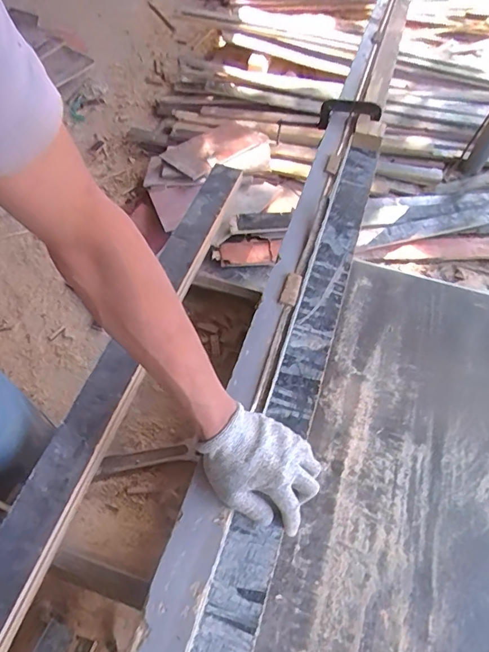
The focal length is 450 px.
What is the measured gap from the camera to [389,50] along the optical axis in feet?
4.333

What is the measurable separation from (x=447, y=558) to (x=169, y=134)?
7.327ft

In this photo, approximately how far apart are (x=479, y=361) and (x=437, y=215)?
125.5 cm

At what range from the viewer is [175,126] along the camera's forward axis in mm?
2264

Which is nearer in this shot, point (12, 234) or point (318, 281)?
point (318, 281)

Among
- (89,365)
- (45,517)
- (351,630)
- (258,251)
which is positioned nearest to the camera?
(351,630)

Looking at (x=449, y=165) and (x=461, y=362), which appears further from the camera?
(x=449, y=165)

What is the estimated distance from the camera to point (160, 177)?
216.0cm

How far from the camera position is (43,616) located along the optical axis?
1.092m

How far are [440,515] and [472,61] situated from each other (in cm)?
253.9

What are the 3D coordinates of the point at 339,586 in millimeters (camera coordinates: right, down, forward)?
(112, 307, 525)

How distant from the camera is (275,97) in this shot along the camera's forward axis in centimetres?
215.9

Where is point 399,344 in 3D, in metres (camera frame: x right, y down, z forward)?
(0.253, 0.031, 0.732)

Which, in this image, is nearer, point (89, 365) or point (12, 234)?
point (89, 365)

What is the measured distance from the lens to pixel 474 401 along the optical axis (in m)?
0.673

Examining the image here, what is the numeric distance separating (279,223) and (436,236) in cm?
62.1

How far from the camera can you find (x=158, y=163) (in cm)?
218.2

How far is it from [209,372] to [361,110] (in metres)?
0.791

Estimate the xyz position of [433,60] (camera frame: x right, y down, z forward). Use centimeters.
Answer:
(101.3, -142.3, 239.7)

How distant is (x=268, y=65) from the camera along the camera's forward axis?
2329mm

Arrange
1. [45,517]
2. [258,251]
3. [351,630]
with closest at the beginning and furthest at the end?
[351,630]
[45,517]
[258,251]

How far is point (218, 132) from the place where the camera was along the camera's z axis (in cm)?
219.0

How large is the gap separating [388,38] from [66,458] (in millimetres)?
1462
